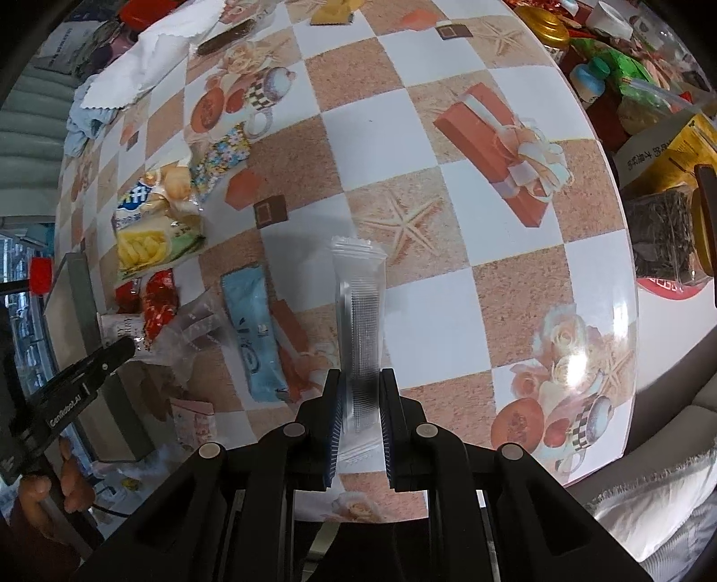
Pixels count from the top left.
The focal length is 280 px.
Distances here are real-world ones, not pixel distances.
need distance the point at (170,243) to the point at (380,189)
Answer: My estimate is 0.144 m.
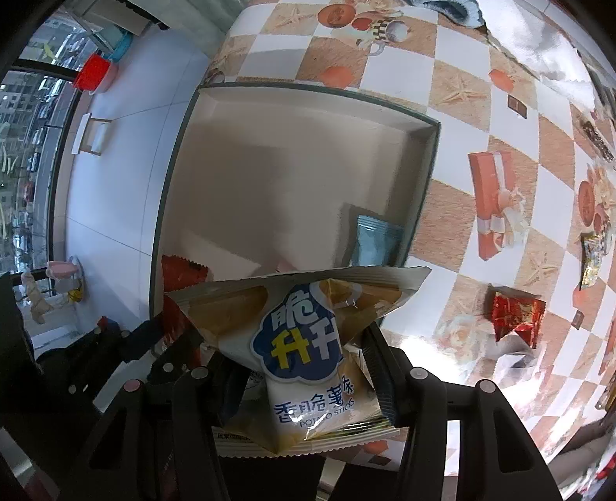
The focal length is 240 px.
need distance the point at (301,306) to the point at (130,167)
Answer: My estimate is 1.195 m.
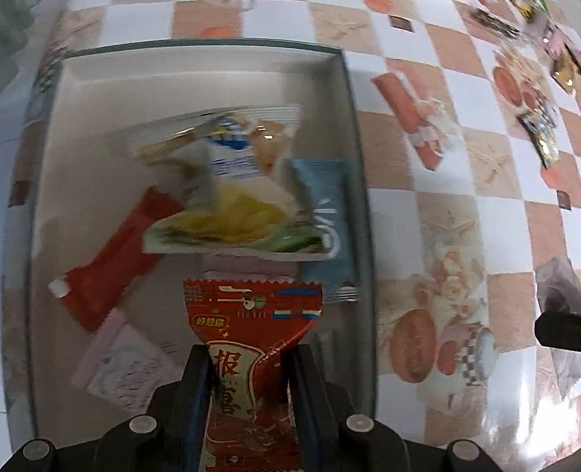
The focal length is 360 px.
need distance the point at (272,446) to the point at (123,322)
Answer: My estimate is 0.117 m.
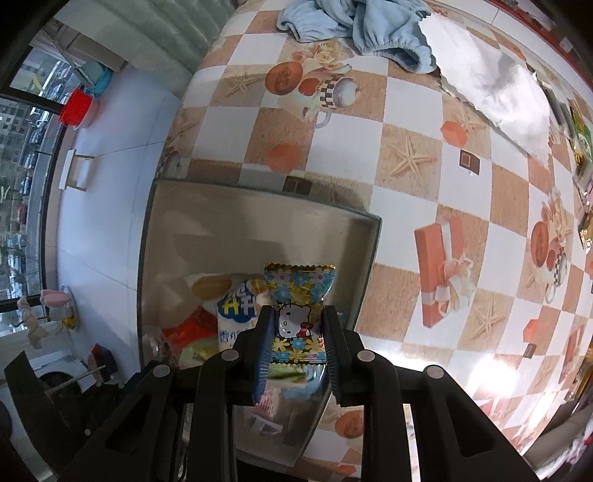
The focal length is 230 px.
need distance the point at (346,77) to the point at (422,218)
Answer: My estimate is 0.157 m.
